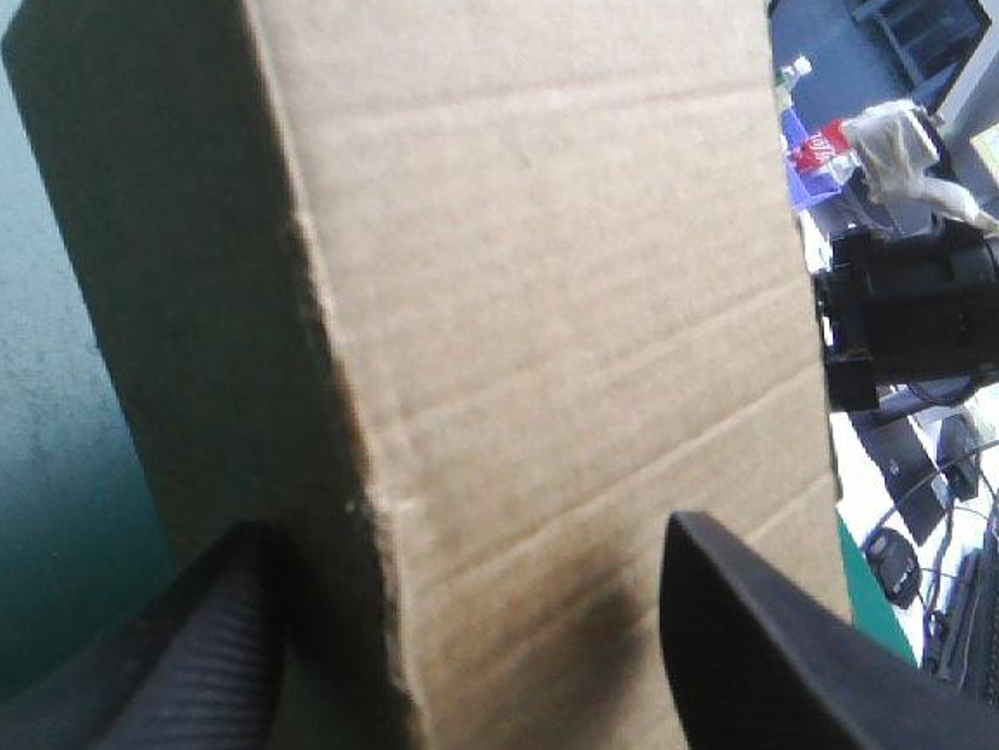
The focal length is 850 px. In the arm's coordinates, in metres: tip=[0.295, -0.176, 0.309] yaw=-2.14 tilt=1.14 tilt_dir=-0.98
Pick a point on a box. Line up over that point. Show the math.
Box: at (435, 257)
Going straight down, the gripper lands at: (477, 578)
Offset right in the image ~ -0.027 m
Offset up in the image ~ 0.028 m
Image right, in the arm's axes = (cos(yaw), sin(yaw)) = (cos(-2.14), sin(-2.14)) = (-0.539, -0.842)
Image up, in the arm's axes = (-sin(yaw), cos(yaw)) = (0.842, -0.539)
Move = offset right * image right + offset up * image up = -0.027 * (-0.539, -0.842) + 0.028 * (0.842, -0.539) = (0.038, 0.008) m
Goal = tip + move = (0.295, -0.176) + (0.038, 0.008) = (0.333, -0.168) m
Length of the move = sqrt(0.038**2 + 0.008**2) = 0.039 m
Lined up to begin with (within 0.02 m)? 0.039 >= 0.02, so no
